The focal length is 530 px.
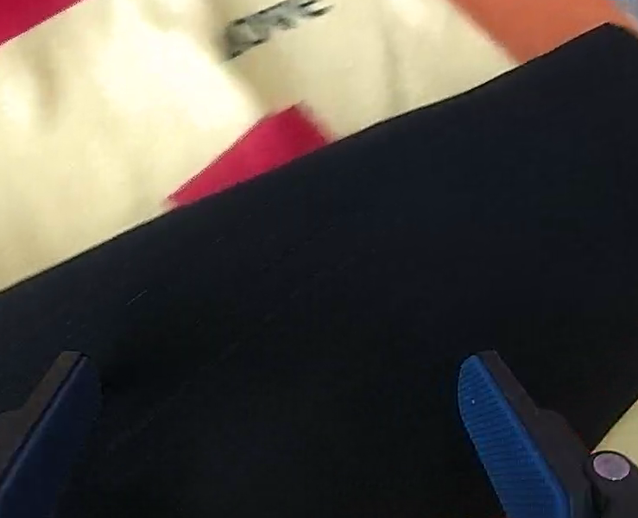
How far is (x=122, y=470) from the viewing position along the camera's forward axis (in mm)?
113

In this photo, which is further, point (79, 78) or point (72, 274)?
point (79, 78)

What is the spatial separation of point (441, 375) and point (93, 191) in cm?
12.5

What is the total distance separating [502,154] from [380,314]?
0.069m

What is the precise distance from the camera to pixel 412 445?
127mm

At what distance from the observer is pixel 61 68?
0.179m

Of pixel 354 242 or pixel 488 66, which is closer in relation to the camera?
pixel 354 242

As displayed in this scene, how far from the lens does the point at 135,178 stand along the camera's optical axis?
0.171m

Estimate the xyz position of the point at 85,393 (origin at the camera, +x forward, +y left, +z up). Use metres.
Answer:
(0.106, 0.050, -0.030)

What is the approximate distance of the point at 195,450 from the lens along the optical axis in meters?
0.118

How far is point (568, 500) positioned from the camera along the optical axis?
71mm

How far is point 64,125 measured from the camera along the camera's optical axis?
174mm

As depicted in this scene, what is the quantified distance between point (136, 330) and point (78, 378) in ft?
0.081

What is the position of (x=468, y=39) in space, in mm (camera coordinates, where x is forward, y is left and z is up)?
(212, -67, 94)

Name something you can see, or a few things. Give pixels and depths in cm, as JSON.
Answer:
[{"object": "black pants", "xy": [306, 271], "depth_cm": 13.9}]

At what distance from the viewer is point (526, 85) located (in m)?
0.179

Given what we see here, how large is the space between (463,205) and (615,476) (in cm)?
9.5

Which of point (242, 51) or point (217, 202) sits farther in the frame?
point (242, 51)
